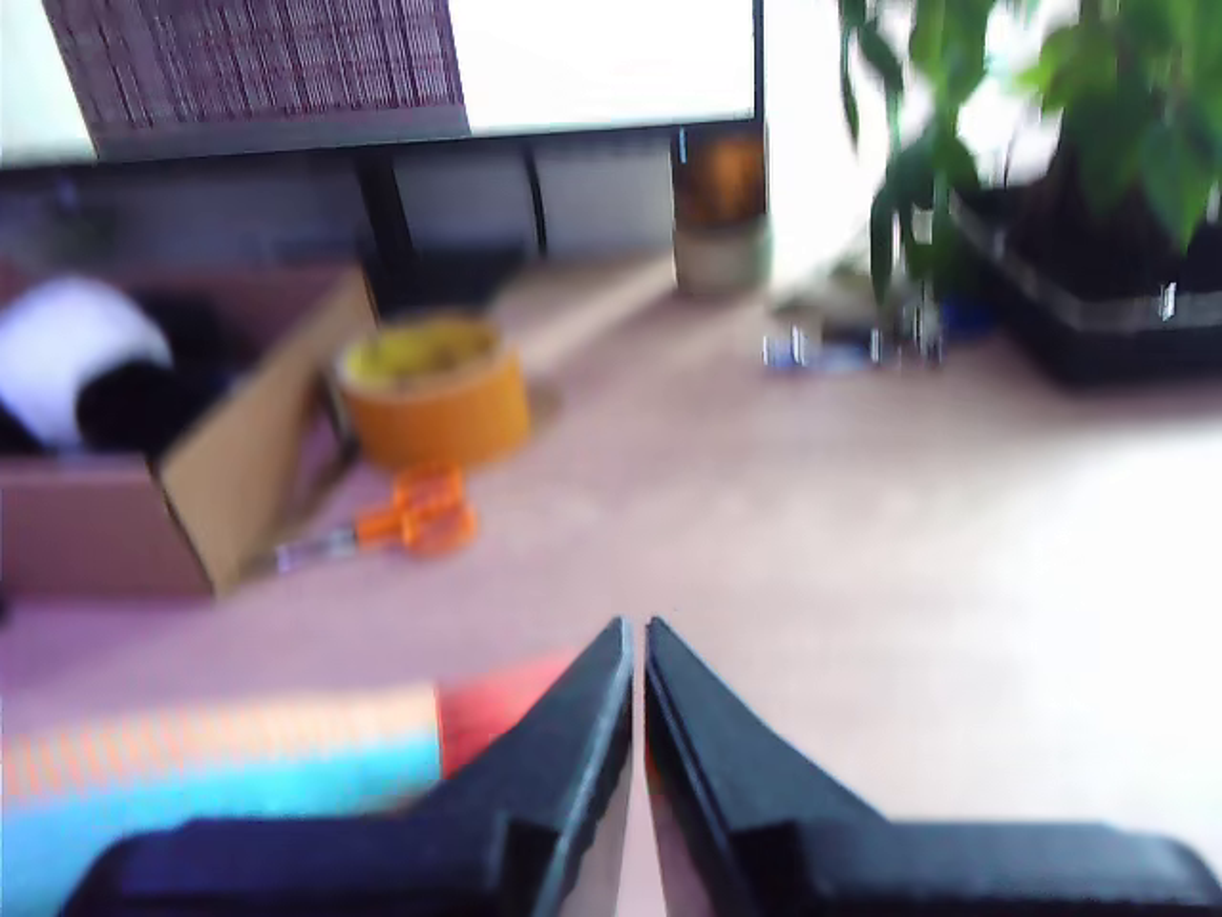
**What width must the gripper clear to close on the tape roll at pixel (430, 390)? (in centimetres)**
For the tape roll at pixel (430, 390), the width is 8.5cm.

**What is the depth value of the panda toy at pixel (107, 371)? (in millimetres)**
Relative to the camera, the panda toy at pixel (107, 371) sits at a depth of 402mm.

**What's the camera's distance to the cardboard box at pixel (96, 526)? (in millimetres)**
From the lens, the cardboard box at pixel (96, 526) is about 334mm away.

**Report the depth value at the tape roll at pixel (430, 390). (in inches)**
In this image, the depth of the tape roll at pixel (430, 390) is roughly 15.5in.

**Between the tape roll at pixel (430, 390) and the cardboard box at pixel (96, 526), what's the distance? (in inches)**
Between the tape roll at pixel (430, 390) and the cardboard box at pixel (96, 526), the distance is 5.5in.

